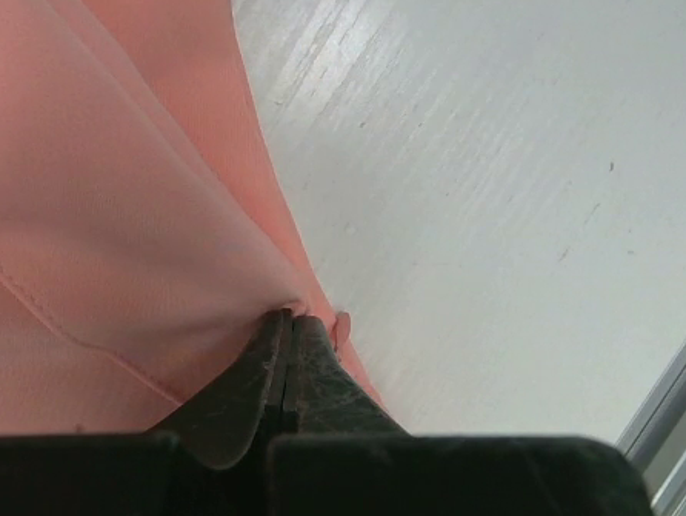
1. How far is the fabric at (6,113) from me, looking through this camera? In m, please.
approx. 0.117 m
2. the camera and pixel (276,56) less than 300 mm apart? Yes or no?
yes
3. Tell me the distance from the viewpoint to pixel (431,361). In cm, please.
approx. 18.2 cm
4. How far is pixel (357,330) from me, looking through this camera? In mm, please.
approx. 169 mm
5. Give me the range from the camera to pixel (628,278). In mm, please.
approx. 205 mm
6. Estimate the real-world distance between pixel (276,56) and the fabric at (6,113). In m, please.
approx. 0.059 m
